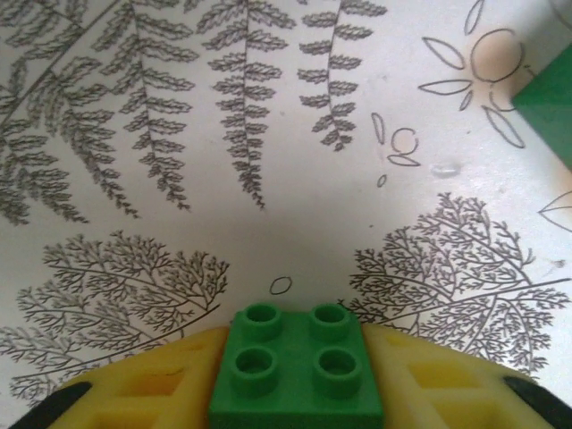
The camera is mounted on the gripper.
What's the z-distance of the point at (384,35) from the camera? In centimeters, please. 7.1 cm
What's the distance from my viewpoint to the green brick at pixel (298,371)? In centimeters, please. 7.4 cm
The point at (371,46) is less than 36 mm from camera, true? no
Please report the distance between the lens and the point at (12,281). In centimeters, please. 8.9 cm
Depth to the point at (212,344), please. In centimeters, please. 7.9 cm
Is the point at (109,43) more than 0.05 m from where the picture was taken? yes
